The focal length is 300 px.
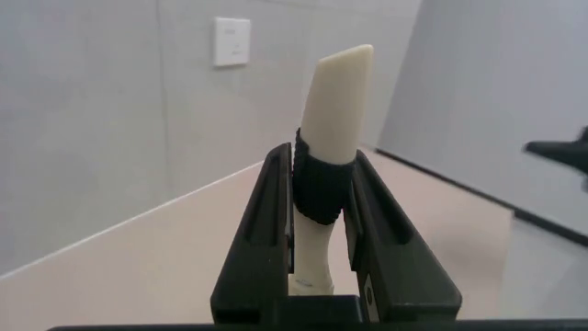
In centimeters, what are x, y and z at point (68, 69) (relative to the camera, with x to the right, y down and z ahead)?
(-29.1, -13.3, 38.0)

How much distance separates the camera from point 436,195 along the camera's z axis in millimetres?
799

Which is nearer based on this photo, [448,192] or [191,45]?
[191,45]

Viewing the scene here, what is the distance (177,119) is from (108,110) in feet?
0.387

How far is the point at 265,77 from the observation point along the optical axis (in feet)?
2.215

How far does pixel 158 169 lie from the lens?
1.814ft

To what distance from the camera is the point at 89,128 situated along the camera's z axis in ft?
1.407

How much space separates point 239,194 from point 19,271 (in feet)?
1.236

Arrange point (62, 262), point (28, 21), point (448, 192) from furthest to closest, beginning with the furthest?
point (448, 192), point (62, 262), point (28, 21)

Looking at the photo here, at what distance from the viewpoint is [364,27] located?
922mm

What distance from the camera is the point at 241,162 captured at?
73.8 centimetres

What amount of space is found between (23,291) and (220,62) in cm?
45.8

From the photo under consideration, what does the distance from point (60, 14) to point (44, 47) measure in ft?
0.144

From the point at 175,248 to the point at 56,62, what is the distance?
1.028 ft

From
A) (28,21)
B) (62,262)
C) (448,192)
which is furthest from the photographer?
(448,192)

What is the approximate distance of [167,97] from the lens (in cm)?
50.6

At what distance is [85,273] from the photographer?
43.5 cm

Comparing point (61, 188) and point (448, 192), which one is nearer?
point (61, 188)

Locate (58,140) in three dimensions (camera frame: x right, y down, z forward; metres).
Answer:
(-0.323, -0.044, 0.404)

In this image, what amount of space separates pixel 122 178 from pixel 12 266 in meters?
0.185

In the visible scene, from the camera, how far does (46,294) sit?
15.72 inches

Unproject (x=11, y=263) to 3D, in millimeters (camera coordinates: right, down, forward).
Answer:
(-400, 129, 417)

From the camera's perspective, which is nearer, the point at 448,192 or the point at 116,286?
the point at 116,286
